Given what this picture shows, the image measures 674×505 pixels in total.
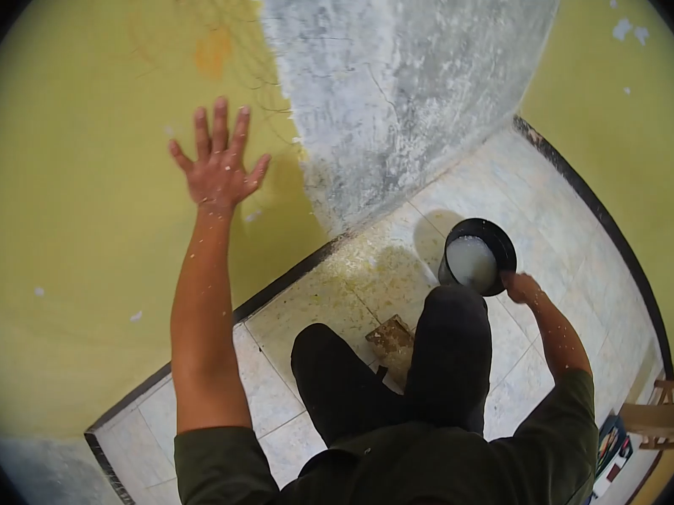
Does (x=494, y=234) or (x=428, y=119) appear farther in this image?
(x=494, y=234)

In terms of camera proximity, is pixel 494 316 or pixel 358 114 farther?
pixel 494 316

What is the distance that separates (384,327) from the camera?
2.677 ft

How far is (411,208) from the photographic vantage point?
98.4cm

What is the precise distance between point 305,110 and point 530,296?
0.587 metres

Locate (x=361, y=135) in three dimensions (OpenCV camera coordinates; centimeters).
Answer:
(5.2, -25.0, 51.3)

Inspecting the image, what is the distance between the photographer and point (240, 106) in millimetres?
296

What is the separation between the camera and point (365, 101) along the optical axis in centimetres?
43.5

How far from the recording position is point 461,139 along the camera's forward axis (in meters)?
0.855

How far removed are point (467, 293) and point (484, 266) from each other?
1.049ft

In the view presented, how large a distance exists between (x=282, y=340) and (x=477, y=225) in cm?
75.6

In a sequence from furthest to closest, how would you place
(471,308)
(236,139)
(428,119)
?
1. (428,119)
2. (471,308)
3. (236,139)

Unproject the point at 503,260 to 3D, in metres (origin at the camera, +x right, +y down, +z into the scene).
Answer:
(0.522, 0.025, 0.696)

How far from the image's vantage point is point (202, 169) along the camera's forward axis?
0.315 metres

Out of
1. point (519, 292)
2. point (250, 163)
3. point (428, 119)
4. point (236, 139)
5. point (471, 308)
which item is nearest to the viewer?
point (236, 139)

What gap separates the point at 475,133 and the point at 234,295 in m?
1.096

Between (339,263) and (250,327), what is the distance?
15.97 inches

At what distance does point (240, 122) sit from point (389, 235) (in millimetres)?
731

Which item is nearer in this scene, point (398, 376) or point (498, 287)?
point (498, 287)

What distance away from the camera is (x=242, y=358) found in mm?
852

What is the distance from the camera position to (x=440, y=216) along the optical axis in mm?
951

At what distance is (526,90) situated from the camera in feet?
2.642

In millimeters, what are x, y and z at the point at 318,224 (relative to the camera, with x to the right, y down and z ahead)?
(-52, -77, 719)
